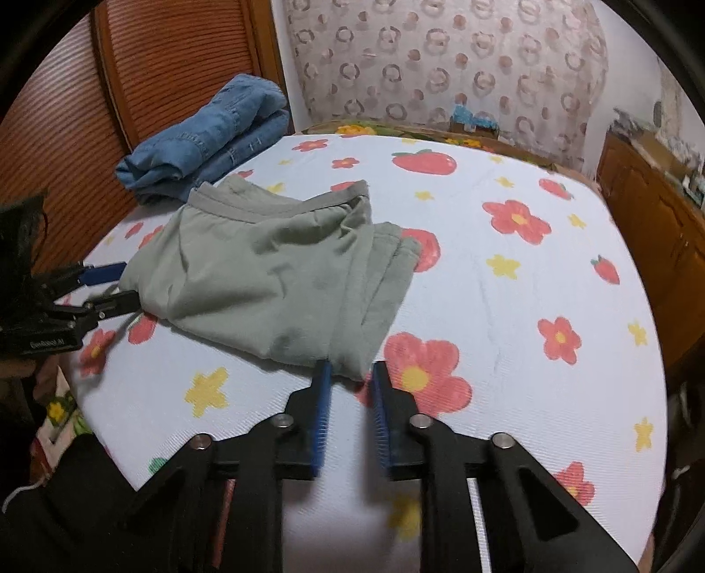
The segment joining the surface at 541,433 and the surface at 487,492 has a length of 10 centimetres.
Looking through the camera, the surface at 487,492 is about 6 centimetres away.
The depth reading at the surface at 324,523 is 10 centimetres.
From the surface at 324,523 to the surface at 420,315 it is 14 centimetres.
